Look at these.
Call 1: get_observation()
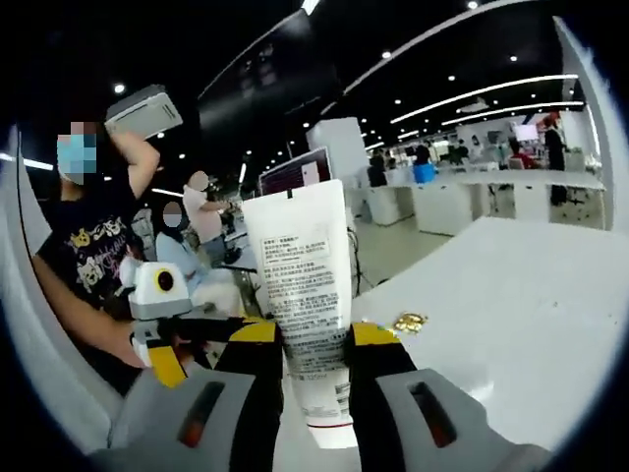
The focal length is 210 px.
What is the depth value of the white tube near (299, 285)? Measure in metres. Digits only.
0.09

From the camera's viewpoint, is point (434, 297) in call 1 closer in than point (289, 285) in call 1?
no

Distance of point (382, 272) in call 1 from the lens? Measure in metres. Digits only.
2.14

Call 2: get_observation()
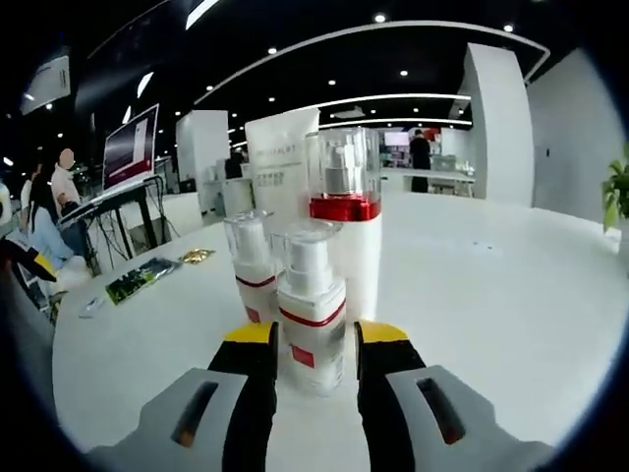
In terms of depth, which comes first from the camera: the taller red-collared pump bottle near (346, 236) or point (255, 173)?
taller red-collared pump bottle near (346, 236)

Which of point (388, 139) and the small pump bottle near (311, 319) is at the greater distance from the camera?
point (388, 139)

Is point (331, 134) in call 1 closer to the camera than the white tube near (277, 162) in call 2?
no

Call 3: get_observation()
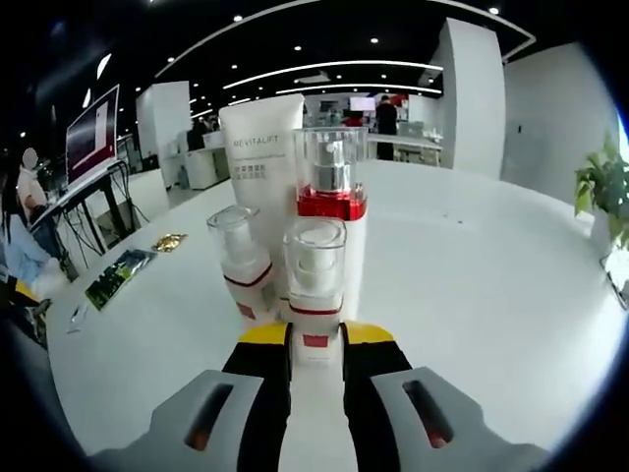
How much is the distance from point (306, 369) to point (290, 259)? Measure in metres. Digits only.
0.11

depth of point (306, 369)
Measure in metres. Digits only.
0.14

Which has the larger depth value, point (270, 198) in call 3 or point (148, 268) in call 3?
point (148, 268) in call 3

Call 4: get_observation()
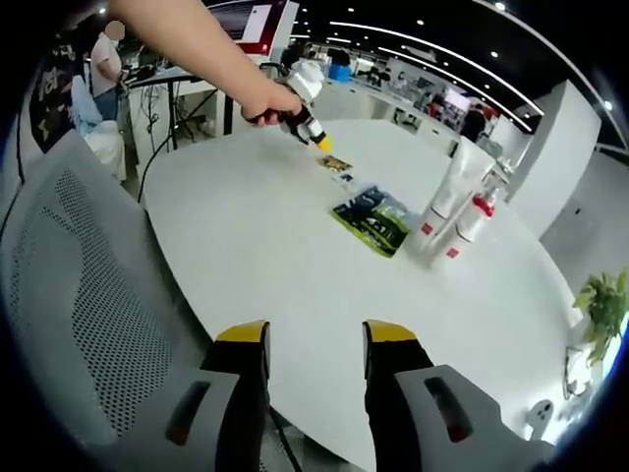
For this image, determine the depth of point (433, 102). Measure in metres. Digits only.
3.51

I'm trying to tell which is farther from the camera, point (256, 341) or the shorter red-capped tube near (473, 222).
shorter red-capped tube near (473, 222)

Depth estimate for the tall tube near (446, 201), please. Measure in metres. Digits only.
0.24

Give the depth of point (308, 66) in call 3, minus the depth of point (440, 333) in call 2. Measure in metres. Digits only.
3.64

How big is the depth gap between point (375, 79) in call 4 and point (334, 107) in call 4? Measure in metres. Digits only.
0.91

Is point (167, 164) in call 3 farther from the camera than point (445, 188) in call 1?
yes

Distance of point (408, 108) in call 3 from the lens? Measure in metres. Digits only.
4.12

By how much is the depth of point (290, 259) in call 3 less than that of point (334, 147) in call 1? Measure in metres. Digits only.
4.26

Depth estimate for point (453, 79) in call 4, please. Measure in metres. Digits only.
3.04

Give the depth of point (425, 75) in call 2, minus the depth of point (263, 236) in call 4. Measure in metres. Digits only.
2.41

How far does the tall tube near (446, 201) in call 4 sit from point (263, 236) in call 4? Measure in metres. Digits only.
0.25

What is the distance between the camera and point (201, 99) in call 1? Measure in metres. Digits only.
0.66

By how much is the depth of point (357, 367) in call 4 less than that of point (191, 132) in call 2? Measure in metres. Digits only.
3.29

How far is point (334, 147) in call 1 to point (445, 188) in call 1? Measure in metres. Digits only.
2.80

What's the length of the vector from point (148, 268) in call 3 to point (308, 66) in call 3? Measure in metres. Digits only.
5.35

